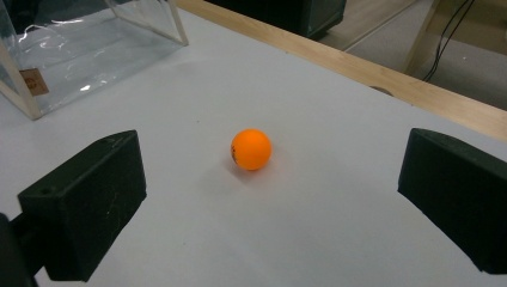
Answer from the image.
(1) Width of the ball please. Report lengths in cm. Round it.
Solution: About 4 centimeters.
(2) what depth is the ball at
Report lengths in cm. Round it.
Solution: About 24 centimeters.
